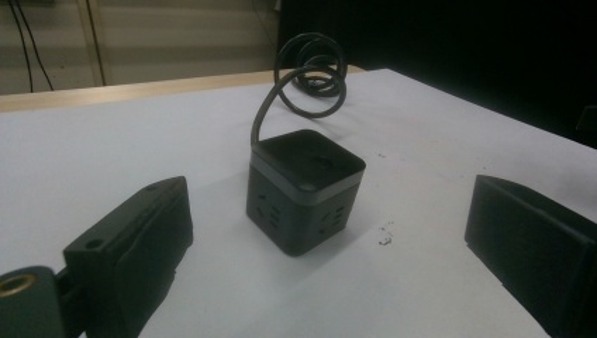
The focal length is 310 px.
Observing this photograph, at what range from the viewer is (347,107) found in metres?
0.427

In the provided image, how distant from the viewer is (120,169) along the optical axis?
9.61 inches

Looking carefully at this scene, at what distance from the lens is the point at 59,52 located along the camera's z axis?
3.714 feet

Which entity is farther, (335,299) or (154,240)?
(335,299)

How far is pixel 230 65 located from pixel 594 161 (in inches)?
58.80

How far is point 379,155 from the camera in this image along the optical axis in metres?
0.331

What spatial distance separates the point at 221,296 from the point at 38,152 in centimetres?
19.9

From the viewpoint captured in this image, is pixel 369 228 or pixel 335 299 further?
pixel 369 228

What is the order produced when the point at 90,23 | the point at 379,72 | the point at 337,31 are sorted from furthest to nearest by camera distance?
the point at 90,23, the point at 337,31, the point at 379,72

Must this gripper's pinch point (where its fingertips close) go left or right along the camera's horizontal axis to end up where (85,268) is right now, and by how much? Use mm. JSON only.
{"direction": "left", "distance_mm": 47}

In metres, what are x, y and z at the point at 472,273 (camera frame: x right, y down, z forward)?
(0.123, 0.074, 0.215)

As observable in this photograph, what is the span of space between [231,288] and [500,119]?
0.512 m

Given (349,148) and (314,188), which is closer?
(314,188)

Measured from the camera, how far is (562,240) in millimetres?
68

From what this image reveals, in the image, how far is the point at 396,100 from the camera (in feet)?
1.596

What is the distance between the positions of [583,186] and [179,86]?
1.720 ft

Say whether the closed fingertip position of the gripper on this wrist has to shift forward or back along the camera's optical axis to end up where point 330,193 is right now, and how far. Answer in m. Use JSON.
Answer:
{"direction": "forward", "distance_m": 0.070}

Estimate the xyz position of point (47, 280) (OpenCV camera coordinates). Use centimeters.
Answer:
(-4.1, 1.8, 5.0)

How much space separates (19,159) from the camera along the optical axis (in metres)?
0.232

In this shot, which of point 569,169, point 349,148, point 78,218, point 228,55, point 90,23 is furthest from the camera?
point 228,55

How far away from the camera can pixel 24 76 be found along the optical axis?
1061mm

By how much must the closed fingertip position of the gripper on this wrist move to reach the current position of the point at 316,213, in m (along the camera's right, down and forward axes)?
(0.001, 0.019, 0.071)

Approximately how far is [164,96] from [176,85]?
0.291ft

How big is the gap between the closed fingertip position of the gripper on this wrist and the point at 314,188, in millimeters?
59

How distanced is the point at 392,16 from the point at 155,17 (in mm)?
976

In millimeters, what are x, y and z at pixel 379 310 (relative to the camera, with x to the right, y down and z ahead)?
(48, 83, 180)

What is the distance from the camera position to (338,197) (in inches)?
7.66
